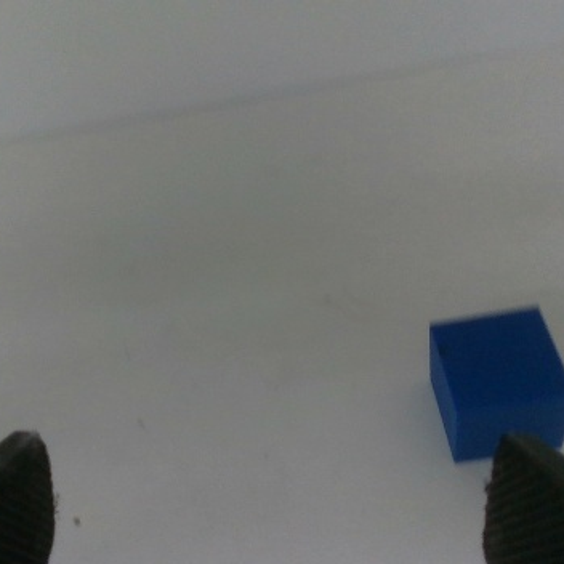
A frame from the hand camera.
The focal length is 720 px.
how far is the blue cube near (x=499, y=382) off the gripper centerline, left or right? Give it in mm. Write numbers in words.
One hundred nine millimetres right
If we only count the gripper's forward direction, how far is the blue cube near (x=499, y=382) from the fingertips? Give it in mm. Write numbers in words.
One hundred eighty-five millimetres
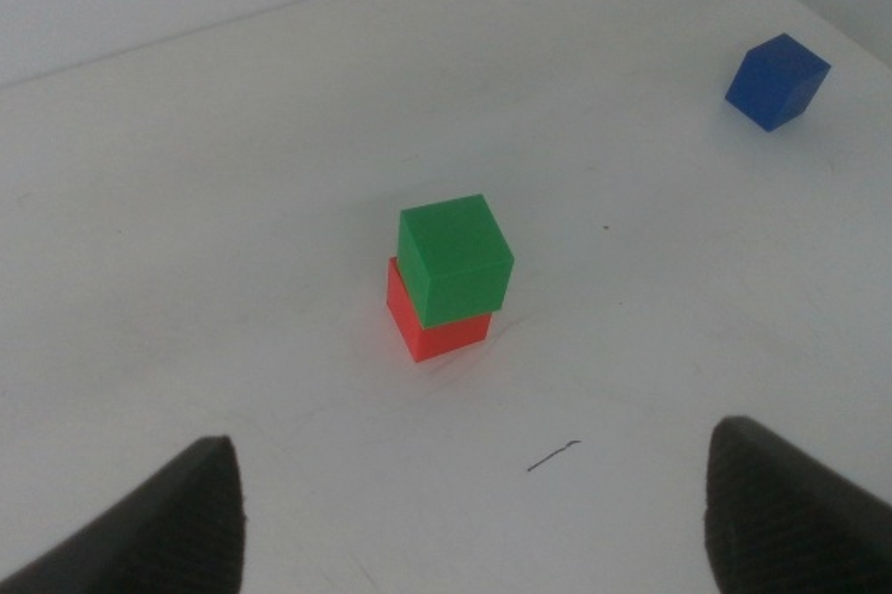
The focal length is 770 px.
how far is the green cube near (x=457, y=252) off the gripper centerline, left or right? Give it in mm. Write numbers in words.
Three millimetres left
If we only count the gripper's forward direction, how far is the green cube near (x=457, y=252) from the fingertips? Give it in mm. Write numbers in words.
Three hundred three millimetres
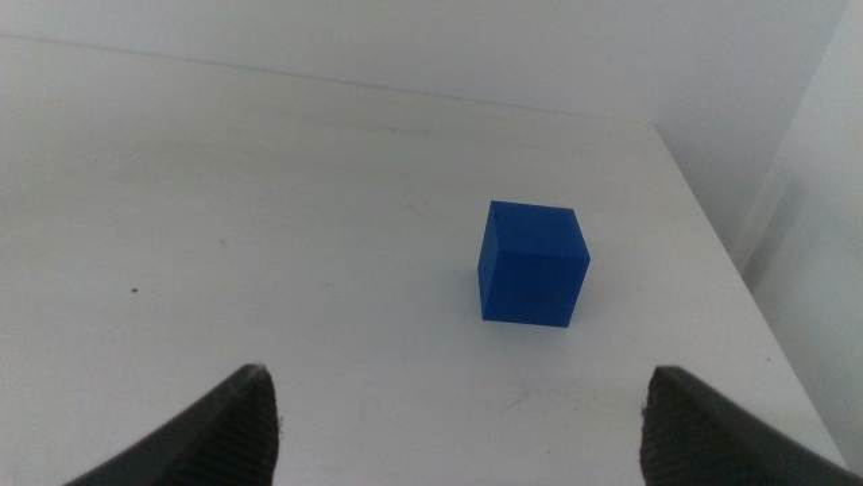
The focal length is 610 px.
how far is the blue cube off the gripper centerline, left or right? Give it in mm. Write numbers in words.
Forty-eight millimetres right
If we only count the gripper's forward direction, how far is the blue cube from the fingertips? Give it in mm. Write numbers in words.
Two hundred seven millimetres
